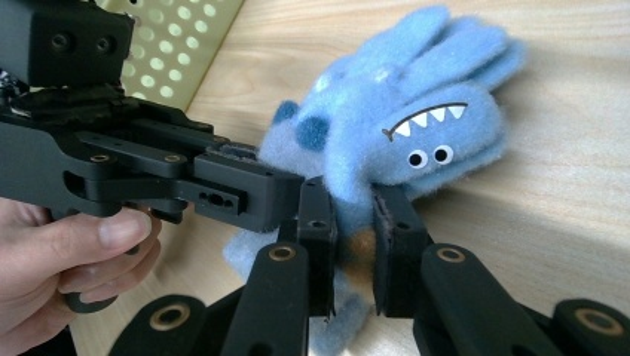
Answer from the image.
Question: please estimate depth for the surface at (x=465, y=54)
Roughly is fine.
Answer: 9 centimetres.

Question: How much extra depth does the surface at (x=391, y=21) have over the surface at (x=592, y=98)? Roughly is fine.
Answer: 6 centimetres.

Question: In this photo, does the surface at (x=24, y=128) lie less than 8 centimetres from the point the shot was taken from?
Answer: No.

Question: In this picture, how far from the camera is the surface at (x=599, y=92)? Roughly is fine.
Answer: 10 centimetres.

